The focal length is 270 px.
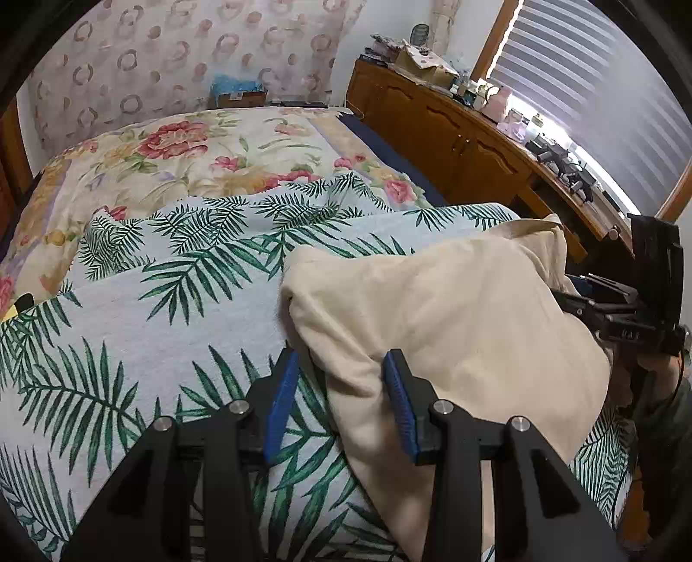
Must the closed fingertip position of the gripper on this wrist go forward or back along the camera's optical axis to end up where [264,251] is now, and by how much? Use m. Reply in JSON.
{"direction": "forward", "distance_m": 0.030}

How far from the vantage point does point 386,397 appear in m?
0.108

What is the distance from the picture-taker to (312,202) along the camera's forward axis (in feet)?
1.955

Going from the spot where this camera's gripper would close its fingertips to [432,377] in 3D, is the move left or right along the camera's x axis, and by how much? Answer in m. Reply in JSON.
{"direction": "right", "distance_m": 0.042}

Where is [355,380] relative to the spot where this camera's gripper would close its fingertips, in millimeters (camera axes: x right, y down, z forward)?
(6, 6, -19)

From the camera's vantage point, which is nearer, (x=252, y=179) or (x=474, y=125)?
(x=252, y=179)

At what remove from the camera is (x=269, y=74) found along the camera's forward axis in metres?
1.277

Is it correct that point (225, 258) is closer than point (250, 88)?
Yes

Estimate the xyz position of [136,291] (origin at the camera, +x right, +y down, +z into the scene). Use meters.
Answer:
(-0.122, 0.003, 0.122)

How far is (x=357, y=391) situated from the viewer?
4.37 inches

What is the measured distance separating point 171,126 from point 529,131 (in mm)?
1711

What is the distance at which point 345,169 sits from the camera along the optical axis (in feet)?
2.488

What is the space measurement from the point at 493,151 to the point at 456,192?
12.30 inches

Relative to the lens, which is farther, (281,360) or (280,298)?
(280,298)

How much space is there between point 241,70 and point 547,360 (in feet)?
6.307

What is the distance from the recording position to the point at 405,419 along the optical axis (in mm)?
79

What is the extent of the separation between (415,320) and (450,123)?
142.4 cm

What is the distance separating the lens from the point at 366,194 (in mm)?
567

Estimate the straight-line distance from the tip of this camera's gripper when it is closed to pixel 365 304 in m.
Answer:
0.028

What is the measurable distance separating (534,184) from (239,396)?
1306 mm

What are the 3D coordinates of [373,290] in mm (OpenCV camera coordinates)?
(16, 2, 138)

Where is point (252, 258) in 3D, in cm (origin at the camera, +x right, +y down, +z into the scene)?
(-5.5, -1.7, 15.5)

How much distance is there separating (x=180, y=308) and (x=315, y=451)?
0.102 metres

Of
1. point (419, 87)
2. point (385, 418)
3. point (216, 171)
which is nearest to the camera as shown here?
point (385, 418)

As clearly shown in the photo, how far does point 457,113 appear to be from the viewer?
1.059m

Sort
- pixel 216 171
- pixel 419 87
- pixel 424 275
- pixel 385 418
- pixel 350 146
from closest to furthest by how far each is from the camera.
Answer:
pixel 385 418
pixel 424 275
pixel 216 171
pixel 350 146
pixel 419 87

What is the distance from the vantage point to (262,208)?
50.3cm
